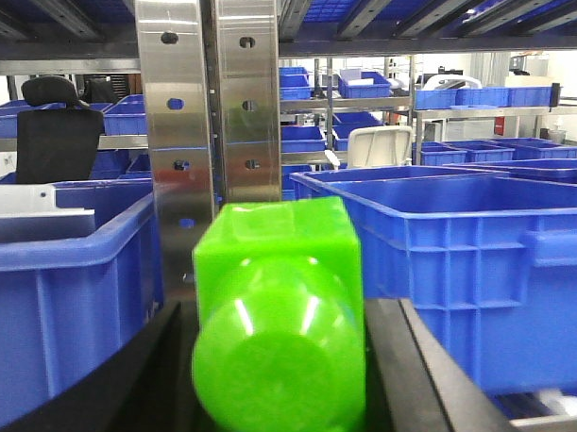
Is it the steel post at pixel (x=239, y=134) or point (x=128, y=386) that's farther from the camera?
Answer:
The steel post at pixel (x=239, y=134).
How far back from the lens is the green block at pixel (x=279, y=266), in cm? Roughly is fine. Don't use digits.
Answer:
Nine centimetres.
Is point (x=168, y=317) more in the foreground than point (x=31, y=148)? Write 1 for yes and 0 for no.
Answer:
1
What's the camera depth reading for point (x=365, y=313), in cm? Roughly is fine. Don't use digits.
Answer:
Ten centimetres.
